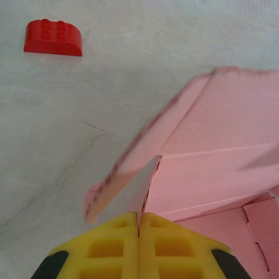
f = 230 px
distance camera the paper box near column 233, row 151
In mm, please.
It's 100 millimeters away.
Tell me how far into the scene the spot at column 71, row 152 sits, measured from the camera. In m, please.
I'd say 0.215 meters.
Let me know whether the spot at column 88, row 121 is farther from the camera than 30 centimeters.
No
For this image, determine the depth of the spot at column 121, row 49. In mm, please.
It's roughly 293 millimeters from the lens.
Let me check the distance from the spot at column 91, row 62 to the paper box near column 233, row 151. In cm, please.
My estimate is 22.0 centimeters.
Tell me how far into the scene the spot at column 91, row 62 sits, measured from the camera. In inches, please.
Looks like 10.6 inches.
